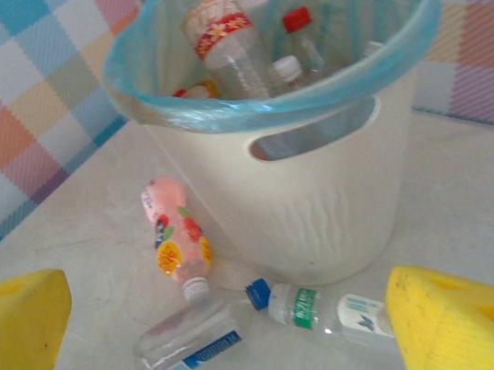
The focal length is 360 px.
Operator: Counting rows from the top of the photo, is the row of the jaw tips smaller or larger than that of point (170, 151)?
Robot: The row number is larger for the jaw tips.
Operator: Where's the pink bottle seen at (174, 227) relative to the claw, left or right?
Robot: Left for the pink bottle seen at (174, 227).
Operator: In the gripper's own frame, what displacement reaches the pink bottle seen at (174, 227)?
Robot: Go 2.5 inches to the left, 8.8 inches down and 12.2 inches forward.
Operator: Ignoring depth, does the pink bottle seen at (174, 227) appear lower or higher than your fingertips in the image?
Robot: The pink bottle seen at (174, 227) is higher in the image.
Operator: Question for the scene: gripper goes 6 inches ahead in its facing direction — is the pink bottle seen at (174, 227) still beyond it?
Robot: yes
